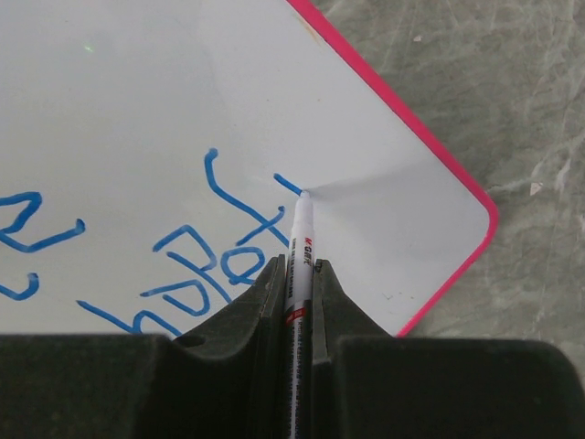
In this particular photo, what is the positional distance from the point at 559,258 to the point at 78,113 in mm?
279

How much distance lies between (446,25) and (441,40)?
0.038 ft

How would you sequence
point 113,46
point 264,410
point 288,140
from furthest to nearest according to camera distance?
point 288,140 > point 113,46 > point 264,410

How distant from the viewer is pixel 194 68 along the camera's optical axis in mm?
145

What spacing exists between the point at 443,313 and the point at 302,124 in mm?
181

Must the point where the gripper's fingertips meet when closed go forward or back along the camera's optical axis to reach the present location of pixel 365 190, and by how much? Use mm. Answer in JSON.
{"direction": "forward", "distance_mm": 42}

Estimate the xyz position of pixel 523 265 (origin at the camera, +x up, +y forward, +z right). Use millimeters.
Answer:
(-31, 256, 155)

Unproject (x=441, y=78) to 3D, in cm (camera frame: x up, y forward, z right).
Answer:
(10.1, 27.6, 10.7)

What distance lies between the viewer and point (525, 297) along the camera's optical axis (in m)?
0.255

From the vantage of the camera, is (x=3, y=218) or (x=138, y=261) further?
(x=138, y=261)

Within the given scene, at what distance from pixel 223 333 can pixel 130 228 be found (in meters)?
0.108

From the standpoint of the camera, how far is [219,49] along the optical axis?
0.145 metres

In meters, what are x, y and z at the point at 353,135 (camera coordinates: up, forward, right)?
(0.037, 0.175, 0.027)

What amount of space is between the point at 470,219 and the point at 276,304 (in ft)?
0.550

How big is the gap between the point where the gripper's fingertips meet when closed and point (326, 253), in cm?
5.8

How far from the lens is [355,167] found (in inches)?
7.22

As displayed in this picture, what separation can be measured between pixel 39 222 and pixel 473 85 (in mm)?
268

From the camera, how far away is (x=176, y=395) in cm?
3.5

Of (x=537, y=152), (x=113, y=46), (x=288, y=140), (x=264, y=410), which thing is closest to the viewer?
(x=264, y=410)

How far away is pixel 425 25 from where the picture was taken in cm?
28.1

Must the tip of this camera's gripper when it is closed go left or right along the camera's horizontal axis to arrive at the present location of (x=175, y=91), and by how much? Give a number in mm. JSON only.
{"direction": "left", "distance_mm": 46}

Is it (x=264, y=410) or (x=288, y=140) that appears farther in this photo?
(x=288, y=140)

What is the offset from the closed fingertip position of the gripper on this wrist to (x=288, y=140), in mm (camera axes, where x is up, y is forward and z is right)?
(51, 19, -5)

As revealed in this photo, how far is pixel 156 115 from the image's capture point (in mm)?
150

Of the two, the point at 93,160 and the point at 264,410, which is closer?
the point at 264,410

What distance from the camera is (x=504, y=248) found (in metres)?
0.260

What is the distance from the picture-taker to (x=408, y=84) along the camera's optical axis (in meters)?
0.284
